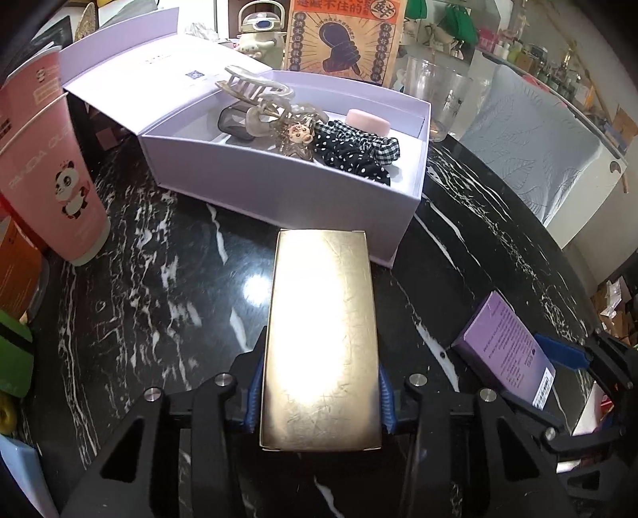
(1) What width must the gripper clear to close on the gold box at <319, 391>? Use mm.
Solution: 43
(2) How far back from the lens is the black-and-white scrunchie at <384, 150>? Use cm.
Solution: 19.0
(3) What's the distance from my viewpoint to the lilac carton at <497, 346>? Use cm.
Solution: 11.5
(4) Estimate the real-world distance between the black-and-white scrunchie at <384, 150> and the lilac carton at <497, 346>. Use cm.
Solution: 17.7
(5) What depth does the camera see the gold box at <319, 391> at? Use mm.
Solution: 81
